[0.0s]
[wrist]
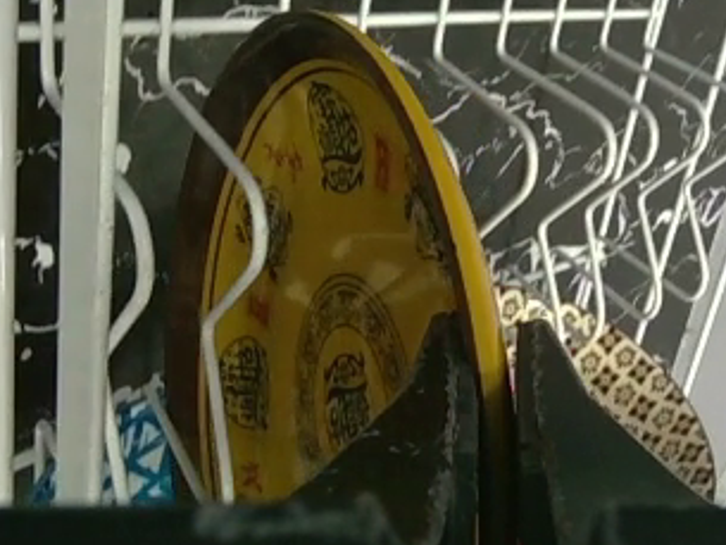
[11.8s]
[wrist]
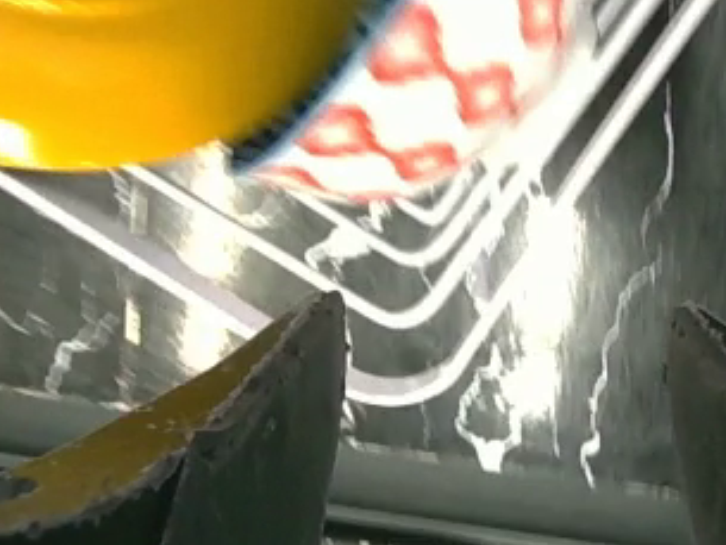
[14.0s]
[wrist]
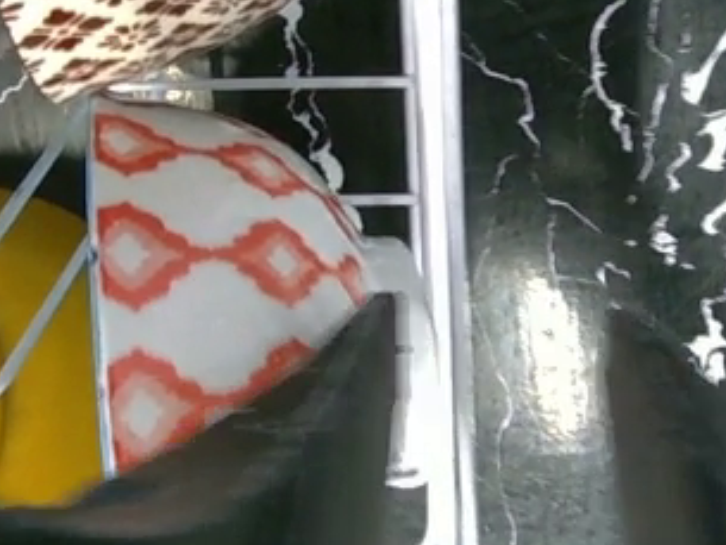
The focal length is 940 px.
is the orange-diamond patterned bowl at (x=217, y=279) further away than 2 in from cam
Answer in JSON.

{"value": true}

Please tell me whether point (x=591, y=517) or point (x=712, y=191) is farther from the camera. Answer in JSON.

{"value": "point (x=591, y=517)"}

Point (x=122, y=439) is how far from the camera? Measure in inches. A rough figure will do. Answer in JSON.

{"value_in": 5}

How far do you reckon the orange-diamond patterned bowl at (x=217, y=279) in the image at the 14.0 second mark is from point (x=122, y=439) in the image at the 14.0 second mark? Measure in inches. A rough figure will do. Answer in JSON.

{"value_in": 1}

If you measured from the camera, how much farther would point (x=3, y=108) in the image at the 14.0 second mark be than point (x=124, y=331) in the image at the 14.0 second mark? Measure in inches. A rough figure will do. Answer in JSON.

{"value_in": 5}

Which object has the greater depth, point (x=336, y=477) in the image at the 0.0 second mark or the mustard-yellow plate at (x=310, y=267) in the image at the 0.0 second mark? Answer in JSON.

{"value": "mustard-yellow plate at (x=310, y=267) in the image at the 0.0 second mark"}

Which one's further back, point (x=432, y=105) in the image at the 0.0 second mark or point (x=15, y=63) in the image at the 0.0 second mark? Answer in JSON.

{"value": "point (x=432, y=105) in the image at the 0.0 second mark"}

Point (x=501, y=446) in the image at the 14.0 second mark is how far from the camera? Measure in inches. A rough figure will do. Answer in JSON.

{"value_in": 11}

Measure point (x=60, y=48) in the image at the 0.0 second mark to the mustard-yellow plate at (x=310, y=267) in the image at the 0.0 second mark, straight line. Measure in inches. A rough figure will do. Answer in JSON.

{"value_in": 3}

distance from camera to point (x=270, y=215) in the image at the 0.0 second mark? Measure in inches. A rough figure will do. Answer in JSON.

{"value_in": 9}

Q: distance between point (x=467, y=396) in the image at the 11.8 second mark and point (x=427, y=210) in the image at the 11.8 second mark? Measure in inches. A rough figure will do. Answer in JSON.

{"value_in": 3}

